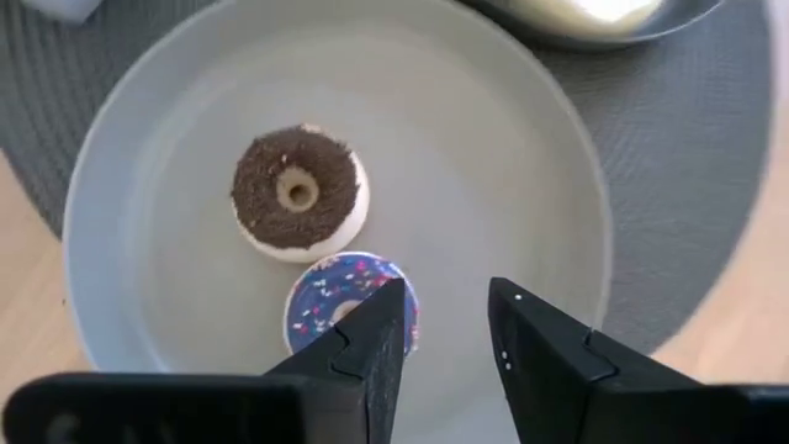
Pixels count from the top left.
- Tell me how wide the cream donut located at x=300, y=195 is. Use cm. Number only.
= 4.8
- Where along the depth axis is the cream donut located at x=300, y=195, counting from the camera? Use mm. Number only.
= 142
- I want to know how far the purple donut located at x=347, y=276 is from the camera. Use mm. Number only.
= 142
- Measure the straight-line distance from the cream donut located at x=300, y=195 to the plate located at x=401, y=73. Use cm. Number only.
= 7.7
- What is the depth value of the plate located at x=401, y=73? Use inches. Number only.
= 7.0
